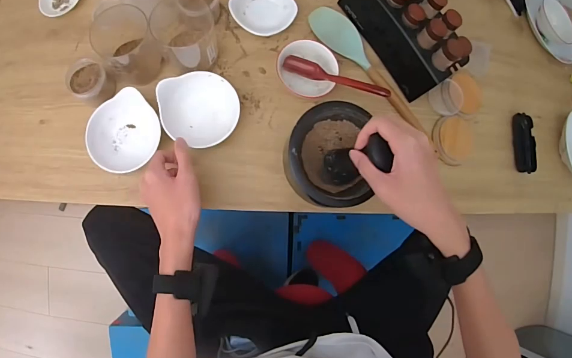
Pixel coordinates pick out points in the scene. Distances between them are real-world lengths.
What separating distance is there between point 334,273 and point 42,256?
1050 mm

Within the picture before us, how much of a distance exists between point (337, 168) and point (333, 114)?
2.87 inches

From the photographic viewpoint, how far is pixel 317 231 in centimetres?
107.1

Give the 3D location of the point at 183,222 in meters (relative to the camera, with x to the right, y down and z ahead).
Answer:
(-0.119, 0.052, 0.419)

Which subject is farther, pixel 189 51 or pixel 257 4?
pixel 257 4

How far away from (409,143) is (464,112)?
11.35 inches

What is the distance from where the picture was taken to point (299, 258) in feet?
3.516

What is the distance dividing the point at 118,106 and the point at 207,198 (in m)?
0.194

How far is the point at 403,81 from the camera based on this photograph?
0.565m

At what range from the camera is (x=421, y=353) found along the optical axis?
568 millimetres

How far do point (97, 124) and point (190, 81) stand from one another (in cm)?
15.6

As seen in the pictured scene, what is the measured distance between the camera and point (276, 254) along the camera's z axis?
1059mm

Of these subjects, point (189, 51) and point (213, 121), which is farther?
point (213, 121)

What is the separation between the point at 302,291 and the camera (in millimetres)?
670

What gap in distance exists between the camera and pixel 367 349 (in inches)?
20.23

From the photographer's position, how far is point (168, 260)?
40.4 cm

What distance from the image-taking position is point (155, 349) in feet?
1.202

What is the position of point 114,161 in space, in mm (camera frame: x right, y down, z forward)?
(-253, -27, 506)

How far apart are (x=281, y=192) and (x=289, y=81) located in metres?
0.166

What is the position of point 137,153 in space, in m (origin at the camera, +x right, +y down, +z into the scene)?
(-0.221, -0.039, 0.516)
